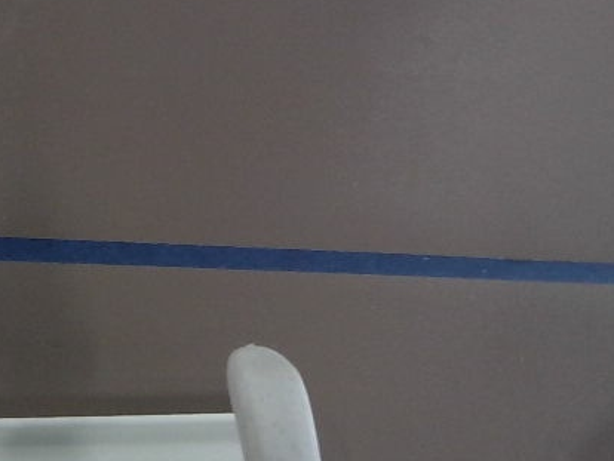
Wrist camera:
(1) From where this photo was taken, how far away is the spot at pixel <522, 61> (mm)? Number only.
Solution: 350
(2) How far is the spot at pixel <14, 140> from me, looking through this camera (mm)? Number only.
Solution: 285
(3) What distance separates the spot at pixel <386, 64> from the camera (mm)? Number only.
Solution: 333
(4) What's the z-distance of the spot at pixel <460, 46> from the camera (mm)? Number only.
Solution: 344
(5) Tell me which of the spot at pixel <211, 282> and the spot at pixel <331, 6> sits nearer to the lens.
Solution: spot at pixel <211, 282>
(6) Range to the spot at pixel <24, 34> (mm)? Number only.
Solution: 297
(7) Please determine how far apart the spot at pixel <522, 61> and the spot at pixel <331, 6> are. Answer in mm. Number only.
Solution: 98
